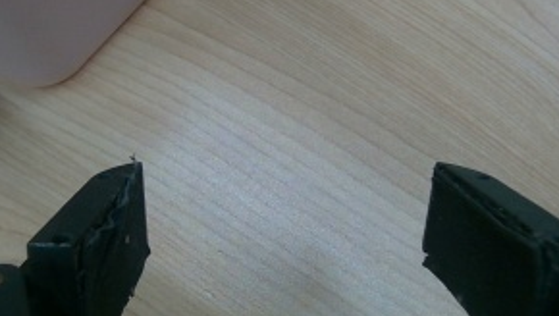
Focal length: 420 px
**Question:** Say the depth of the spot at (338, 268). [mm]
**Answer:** 157 millimetres

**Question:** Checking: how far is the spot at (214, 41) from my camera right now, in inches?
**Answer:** 7.1 inches

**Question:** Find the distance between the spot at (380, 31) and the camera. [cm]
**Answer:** 19.2 centimetres

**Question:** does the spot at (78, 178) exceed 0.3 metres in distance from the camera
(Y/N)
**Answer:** N

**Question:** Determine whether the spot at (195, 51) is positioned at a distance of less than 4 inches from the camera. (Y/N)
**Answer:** N

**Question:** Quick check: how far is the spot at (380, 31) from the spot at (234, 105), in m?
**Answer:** 0.076 metres

